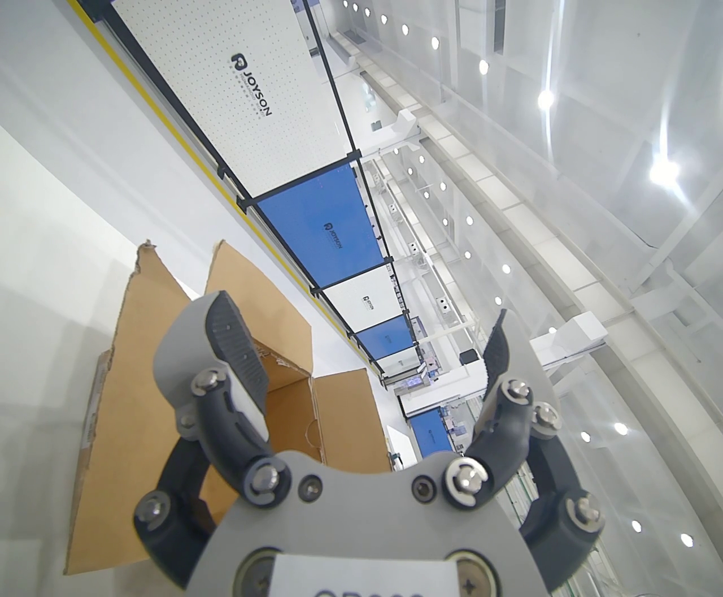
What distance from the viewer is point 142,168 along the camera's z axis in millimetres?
1348

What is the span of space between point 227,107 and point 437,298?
19.863 ft

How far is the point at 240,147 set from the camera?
2.078m

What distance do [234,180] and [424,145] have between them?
249.26 inches

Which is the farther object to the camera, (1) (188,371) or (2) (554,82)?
(2) (554,82)

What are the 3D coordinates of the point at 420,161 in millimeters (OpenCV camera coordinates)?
(1459, -3834, 7458)

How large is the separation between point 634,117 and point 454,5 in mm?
3832

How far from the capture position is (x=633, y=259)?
3.809 metres

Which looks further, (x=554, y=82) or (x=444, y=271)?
(x=444, y=271)

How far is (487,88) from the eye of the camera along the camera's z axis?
4989 mm

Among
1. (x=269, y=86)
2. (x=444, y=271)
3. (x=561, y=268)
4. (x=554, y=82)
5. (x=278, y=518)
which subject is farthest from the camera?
(x=444, y=271)

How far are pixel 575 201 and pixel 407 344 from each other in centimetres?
383.1

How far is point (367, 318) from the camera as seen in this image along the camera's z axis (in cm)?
440.1

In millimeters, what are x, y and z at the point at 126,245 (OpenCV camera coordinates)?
(-402, -89, 429)

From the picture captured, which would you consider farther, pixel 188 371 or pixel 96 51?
pixel 96 51

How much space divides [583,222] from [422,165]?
173.95 inches

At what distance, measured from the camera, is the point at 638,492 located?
3999 mm

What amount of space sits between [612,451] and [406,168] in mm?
7991

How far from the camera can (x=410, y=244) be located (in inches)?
283.47

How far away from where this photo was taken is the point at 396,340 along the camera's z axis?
5.150 metres

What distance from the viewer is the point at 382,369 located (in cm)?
604.9

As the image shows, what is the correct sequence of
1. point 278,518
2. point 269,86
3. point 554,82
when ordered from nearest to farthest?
point 278,518 < point 269,86 < point 554,82

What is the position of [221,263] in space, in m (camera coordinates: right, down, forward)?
(-0.209, -0.050, 0.379)
